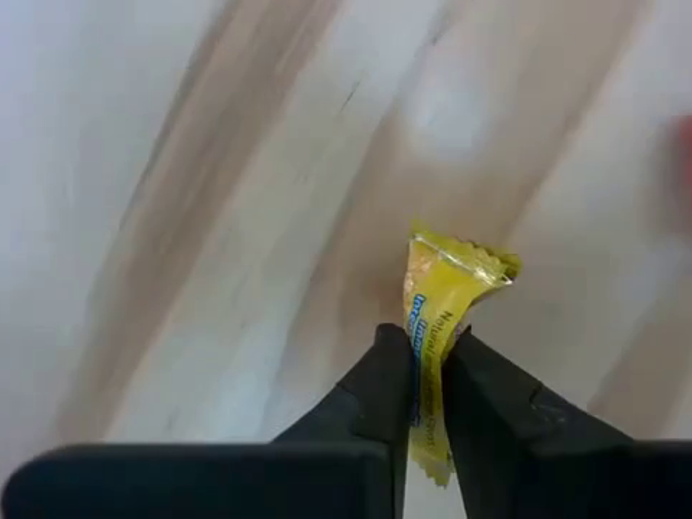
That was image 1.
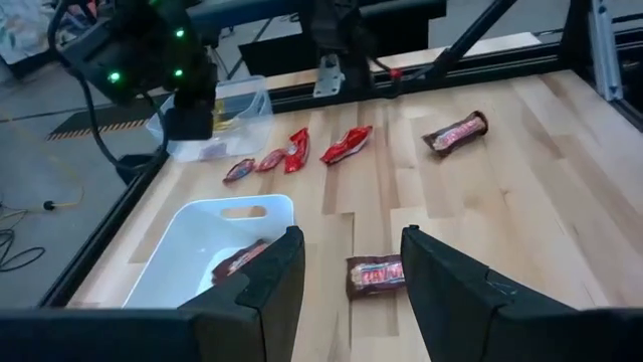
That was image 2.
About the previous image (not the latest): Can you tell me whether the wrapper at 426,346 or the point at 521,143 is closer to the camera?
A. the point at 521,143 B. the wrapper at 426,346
B. the wrapper at 426,346
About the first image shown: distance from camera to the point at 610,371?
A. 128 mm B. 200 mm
A. 128 mm
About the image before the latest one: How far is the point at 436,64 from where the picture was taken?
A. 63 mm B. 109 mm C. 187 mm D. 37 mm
B. 109 mm
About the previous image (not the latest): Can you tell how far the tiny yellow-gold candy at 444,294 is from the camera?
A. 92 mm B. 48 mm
A. 92 mm
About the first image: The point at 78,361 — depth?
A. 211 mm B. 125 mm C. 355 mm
B. 125 mm
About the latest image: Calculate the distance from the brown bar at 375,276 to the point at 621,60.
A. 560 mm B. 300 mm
A. 560 mm
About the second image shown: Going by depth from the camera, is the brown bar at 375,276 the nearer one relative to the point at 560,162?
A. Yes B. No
A. Yes
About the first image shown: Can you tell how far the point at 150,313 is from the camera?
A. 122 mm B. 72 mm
A. 122 mm
